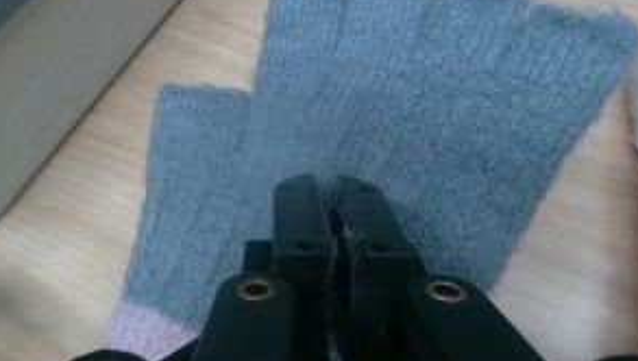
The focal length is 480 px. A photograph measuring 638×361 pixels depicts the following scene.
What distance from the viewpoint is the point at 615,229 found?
0.20 meters

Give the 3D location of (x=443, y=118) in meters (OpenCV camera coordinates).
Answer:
(0.035, -0.018, 0.140)

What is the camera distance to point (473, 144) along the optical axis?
0.14 meters

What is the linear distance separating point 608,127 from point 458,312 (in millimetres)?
201

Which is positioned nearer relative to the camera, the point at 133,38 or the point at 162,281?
the point at 162,281

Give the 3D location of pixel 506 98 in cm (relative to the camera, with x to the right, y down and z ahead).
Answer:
(5.3, -2.3, 14.0)

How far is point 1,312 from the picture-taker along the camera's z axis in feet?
0.66

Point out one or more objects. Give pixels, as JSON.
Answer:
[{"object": "pink cuff", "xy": [151, 329]}]

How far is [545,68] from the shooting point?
0.14 metres

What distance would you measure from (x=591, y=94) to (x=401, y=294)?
0.335 feet

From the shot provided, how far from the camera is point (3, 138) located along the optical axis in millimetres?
208

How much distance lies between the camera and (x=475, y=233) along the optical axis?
130 mm

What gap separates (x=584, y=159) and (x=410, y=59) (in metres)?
0.12

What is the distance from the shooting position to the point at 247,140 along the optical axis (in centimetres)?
14.4

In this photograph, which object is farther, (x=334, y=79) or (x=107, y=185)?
(x=107, y=185)

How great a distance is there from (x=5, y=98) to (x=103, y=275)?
91mm

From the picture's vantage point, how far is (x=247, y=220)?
0.13 meters
